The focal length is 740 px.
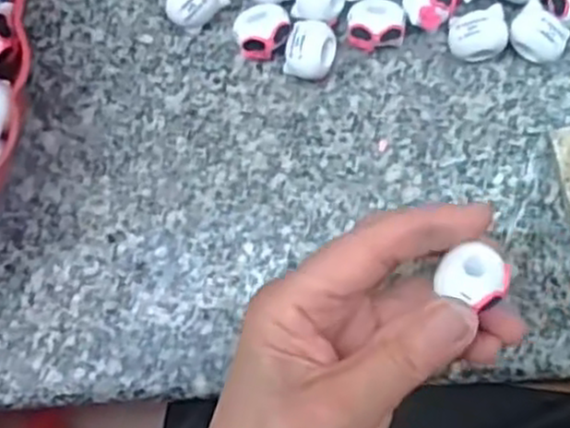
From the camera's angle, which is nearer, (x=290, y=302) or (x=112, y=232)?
(x=290, y=302)

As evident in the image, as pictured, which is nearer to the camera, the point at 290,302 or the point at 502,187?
the point at 290,302

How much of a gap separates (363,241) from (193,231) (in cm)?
10.7

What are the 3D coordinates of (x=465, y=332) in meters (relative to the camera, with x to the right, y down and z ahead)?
(0.057, 0.037, 0.235)

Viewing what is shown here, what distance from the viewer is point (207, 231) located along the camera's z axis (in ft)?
1.091

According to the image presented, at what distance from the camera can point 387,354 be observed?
23.7 centimetres

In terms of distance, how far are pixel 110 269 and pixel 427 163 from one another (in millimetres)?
148

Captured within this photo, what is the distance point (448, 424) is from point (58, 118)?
0.253 meters

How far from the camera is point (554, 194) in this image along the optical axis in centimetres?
32.0

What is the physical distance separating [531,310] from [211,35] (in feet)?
0.625

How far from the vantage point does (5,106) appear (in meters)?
0.302

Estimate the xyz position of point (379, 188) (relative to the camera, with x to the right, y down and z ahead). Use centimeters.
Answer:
(4.3, -1.2, 32.9)

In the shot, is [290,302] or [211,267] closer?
[290,302]

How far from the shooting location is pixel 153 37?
349 mm

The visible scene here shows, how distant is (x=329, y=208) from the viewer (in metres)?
0.329

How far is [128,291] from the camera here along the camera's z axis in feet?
1.093

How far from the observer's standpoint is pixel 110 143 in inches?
13.48

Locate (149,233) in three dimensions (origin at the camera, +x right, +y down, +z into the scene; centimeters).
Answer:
(-5.9, 0.8, 33.5)

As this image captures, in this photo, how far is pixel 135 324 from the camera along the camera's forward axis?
33.0 cm

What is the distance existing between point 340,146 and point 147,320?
0.114m

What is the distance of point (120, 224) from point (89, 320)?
0.043m
